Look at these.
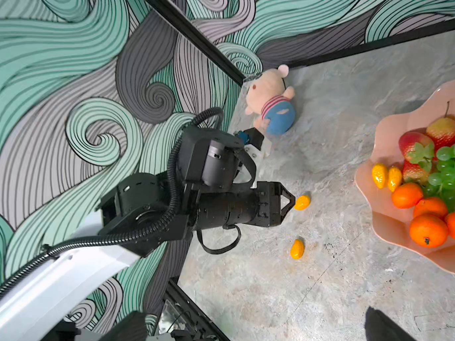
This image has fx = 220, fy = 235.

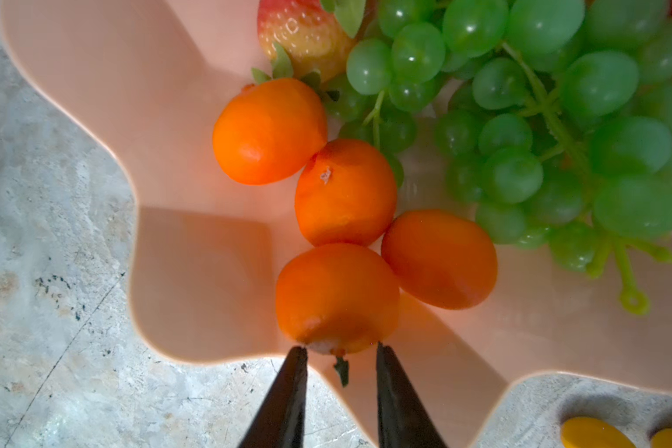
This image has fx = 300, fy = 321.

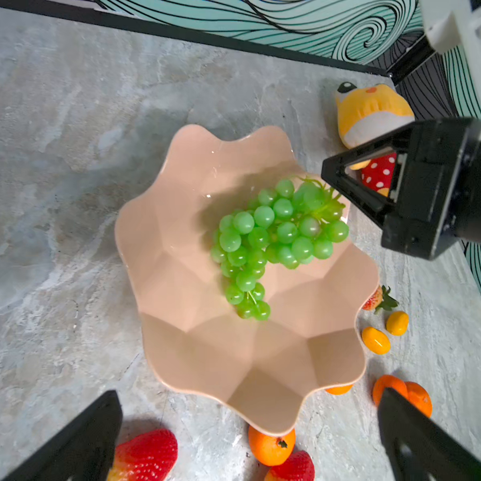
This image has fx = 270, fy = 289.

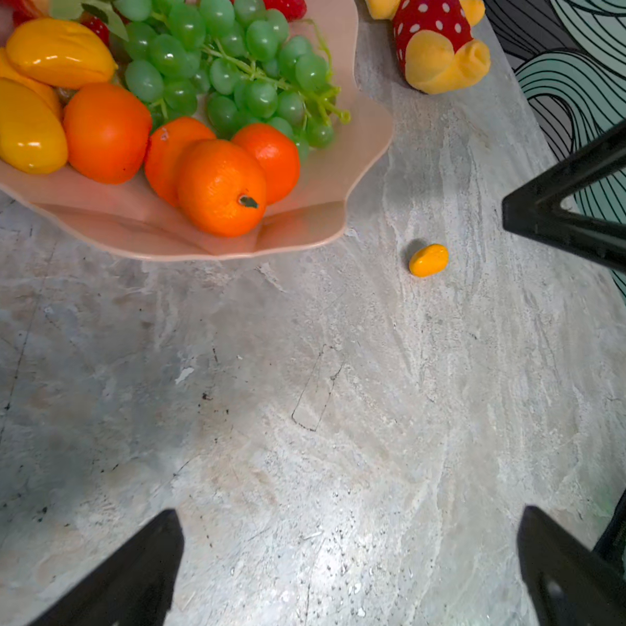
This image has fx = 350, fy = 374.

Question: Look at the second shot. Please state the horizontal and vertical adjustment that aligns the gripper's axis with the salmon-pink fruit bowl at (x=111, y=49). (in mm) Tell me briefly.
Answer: Roughly 74mm left and 84mm up.

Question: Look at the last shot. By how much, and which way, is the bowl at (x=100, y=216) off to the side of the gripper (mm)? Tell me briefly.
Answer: 111mm left, roughly.

